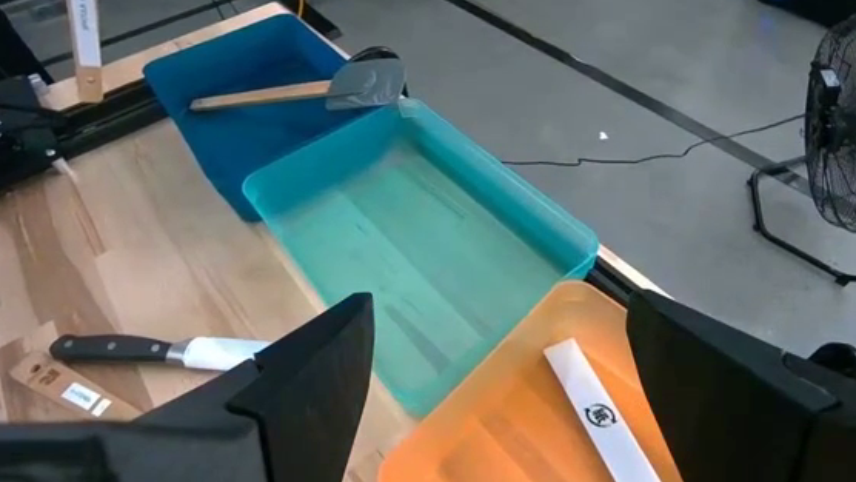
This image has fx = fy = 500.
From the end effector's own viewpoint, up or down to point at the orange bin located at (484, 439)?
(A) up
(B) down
(B)
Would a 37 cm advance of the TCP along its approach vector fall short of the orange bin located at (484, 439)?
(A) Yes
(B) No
(B)
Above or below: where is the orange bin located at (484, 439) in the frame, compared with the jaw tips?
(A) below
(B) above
(A)
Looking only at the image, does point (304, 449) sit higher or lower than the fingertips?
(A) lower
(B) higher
(A)
